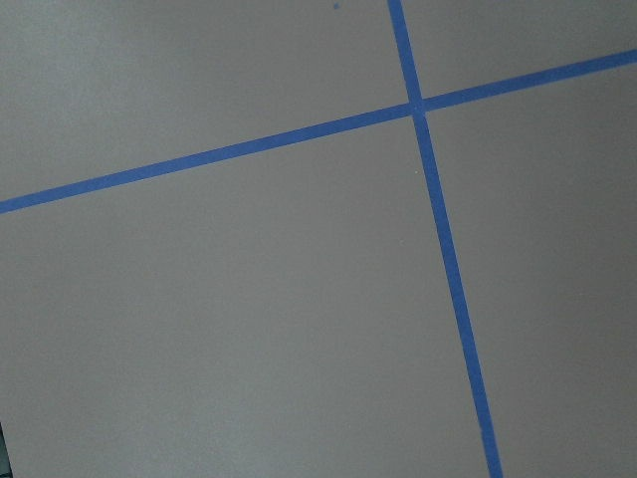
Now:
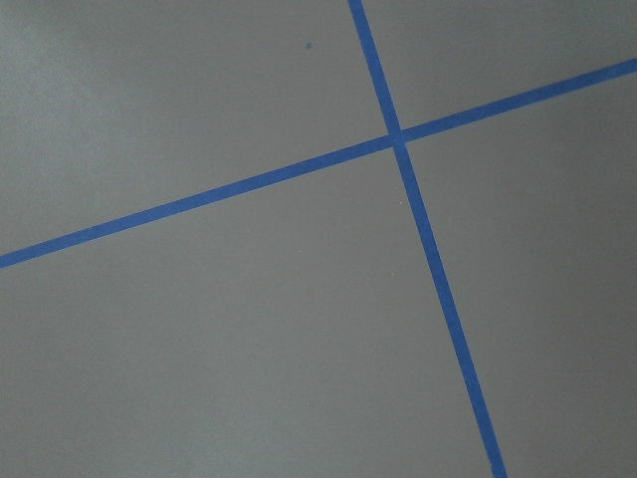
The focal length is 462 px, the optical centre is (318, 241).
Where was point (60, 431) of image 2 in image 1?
[69, 370]
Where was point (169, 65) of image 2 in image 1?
[194, 16]
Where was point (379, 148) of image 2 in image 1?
[398, 116]
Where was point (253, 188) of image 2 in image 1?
[269, 147]
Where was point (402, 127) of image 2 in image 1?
[423, 96]
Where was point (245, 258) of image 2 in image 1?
[257, 216]
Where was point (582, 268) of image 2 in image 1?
[590, 250]
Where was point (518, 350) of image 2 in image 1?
[517, 325]
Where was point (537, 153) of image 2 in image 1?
[557, 132]
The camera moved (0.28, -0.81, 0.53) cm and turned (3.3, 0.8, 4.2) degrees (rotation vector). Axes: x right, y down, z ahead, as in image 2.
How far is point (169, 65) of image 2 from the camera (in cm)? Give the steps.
Match in image 1: (194, 16)
Lens distortion: small
Without the rotation = (194, 16) rotated by (-3.3, -0.8, -4.2) degrees = (175, 57)
Parallax in y = 57 - 65 = -8 px, too small to triangulate
Depth: about 36.7 cm
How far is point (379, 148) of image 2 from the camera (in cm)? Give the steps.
Match in image 1: (398, 116)
Lens distortion: small
Without the rotation = (398, 116) rotated by (-3.3, -0.8, -4.2) degrees = (382, 139)
Parallax in y = 139 - 148 = -9 px, too small to triangulate
Depth: about 35.4 cm
